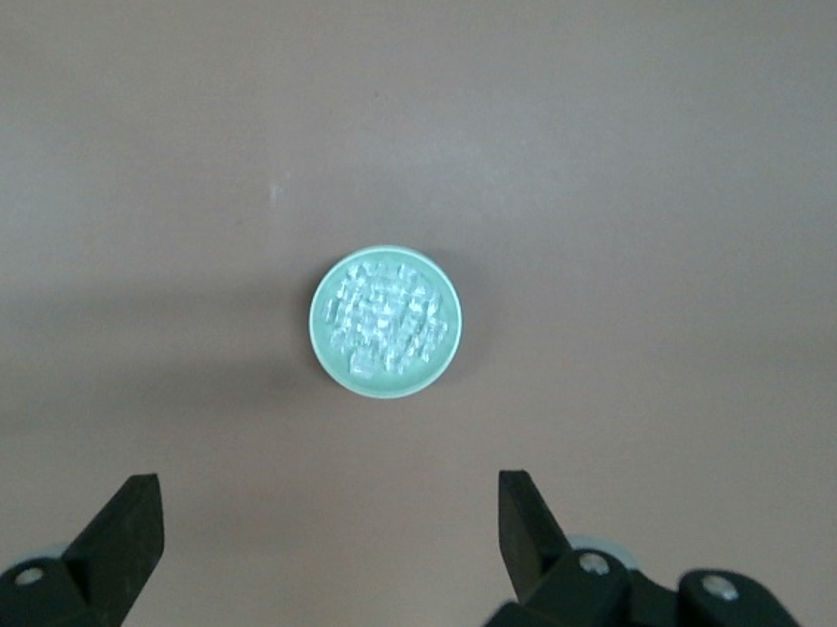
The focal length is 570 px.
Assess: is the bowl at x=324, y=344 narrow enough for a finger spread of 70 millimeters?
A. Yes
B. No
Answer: B
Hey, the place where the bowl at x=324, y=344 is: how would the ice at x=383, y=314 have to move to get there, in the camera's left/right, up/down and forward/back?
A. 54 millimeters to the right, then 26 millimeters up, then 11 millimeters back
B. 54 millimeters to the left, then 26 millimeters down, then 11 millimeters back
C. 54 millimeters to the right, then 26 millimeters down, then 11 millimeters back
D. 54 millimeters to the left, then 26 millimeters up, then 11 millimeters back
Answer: B
